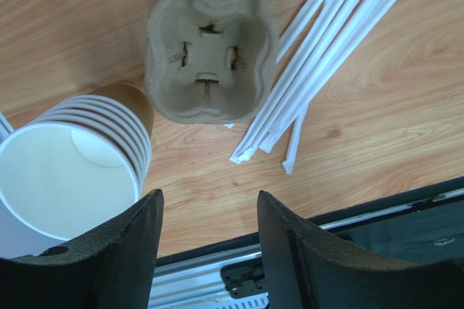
Question for the scene: gripper goes 0.07 metres ahead in its facing direction — is the pulp cup carrier at (x=210, y=59) still beyond it? True or false?

True

